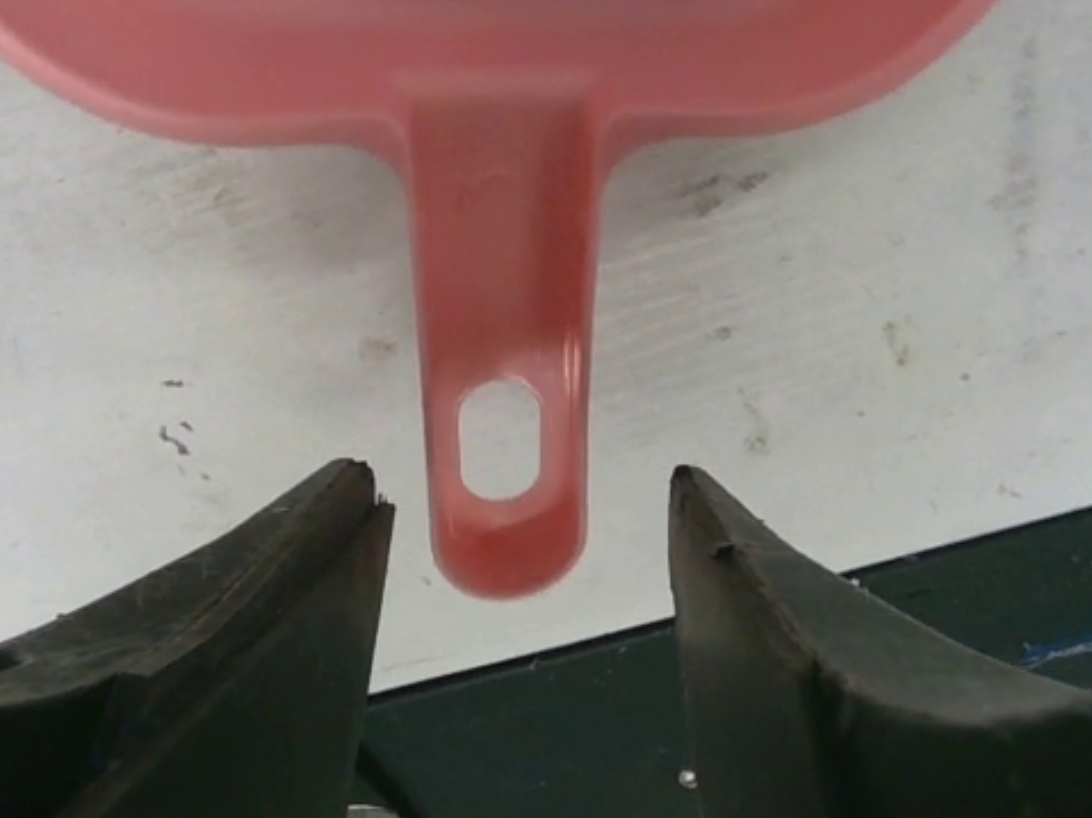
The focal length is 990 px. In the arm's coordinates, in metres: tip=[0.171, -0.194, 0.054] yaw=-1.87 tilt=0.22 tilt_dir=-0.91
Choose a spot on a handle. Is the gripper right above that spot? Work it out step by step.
Handle: pixel (507, 176)
Spot straight below the gripper: (519, 482)
Offset right in the image ≈ 0.000 m
Offset up in the image ≈ 0.051 m
Image right, in the arm's axes = (cos(yaw), sin(yaw)) = (cos(-1.87), sin(-1.87)) = (-0.295, -0.956)
Image up, in the arm's axes = (-sin(yaw), cos(yaw)) = (0.956, -0.295)
Move = offset right × image right + offset up × image up = 0.000 × (-0.295, -0.956) + 0.051 × (0.956, -0.295) = (0.049, -0.015) m
Goal = tip + move = (0.171, -0.194) + (0.049, -0.015) = (0.220, -0.209) m
Distance to move = √(0.049² + (-0.015)²) = 0.051 m
Lined up (within 0.02 m)? 0.051 ≥ 0.02, so no
